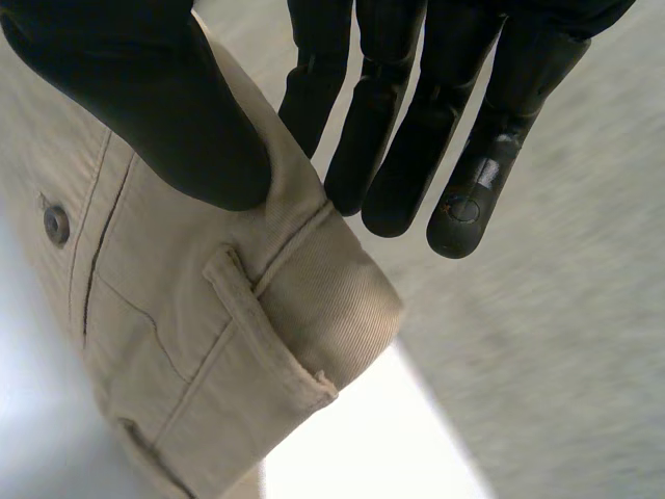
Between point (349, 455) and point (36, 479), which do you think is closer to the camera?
point (36, 479)

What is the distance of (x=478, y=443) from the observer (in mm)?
698

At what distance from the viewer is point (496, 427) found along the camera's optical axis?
682mm

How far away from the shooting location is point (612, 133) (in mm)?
578

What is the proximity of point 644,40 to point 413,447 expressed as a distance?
656mm

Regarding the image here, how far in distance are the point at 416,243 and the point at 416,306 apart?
0.368ft

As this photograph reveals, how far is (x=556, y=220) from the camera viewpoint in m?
0.620

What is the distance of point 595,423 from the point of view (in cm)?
61.1

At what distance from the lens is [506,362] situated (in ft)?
2.192

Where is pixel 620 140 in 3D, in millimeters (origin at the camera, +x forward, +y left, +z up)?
(574, -414, 149)

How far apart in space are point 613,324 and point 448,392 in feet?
0.918

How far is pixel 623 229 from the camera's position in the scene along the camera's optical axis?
57.9cm

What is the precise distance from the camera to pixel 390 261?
0.755 metres

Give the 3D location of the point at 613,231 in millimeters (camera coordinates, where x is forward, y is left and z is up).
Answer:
(585, -411, 21)

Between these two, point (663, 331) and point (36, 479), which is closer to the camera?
point (36, 479)

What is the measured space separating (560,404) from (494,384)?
0.326 feet

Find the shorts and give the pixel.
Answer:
(208, 312)

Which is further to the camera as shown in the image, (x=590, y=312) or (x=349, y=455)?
(x=590, y=312)
